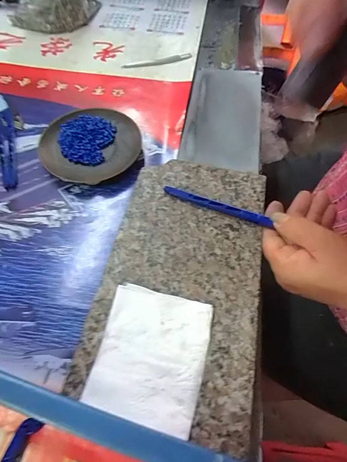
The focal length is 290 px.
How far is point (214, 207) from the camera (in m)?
0.28
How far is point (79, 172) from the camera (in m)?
0.33
